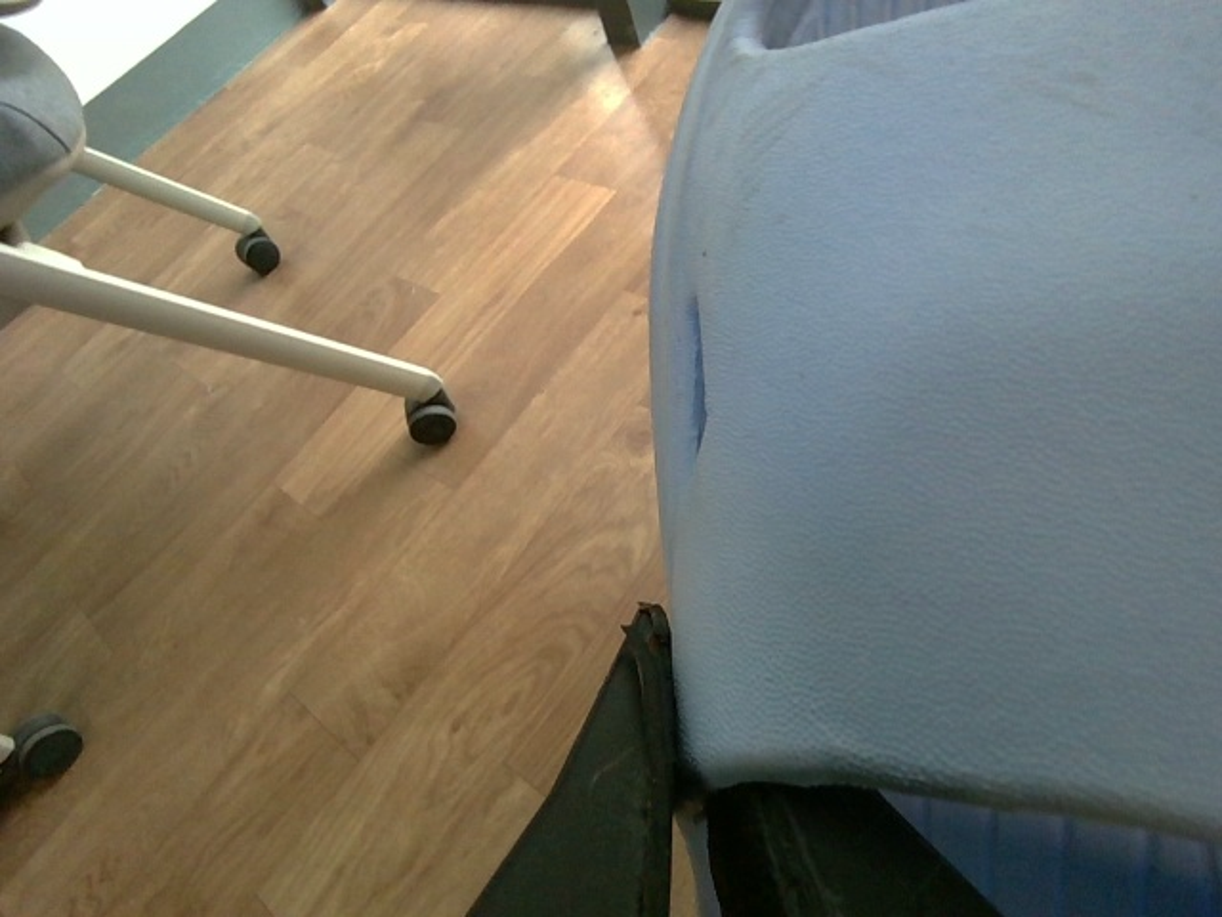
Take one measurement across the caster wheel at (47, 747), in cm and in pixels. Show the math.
Physical size: about 5.5 cm
Opposite edges: (33, 718), (60, 772)
Apparent size = sqrt((60 - 33)^2 + (772 - 718)^2) = 60 px
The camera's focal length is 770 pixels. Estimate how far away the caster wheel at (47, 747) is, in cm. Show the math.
Distance = focal length * physical size / apparent size = 770 * 5.5 / 60 = 70.6 cm
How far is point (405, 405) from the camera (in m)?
0.75
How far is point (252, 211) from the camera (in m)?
1.12
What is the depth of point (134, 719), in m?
0.69
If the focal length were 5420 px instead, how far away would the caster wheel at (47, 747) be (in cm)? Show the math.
Distance = focal length * physical size / apparent size = 5420 * 5.5 / 60 = 496.8 cm
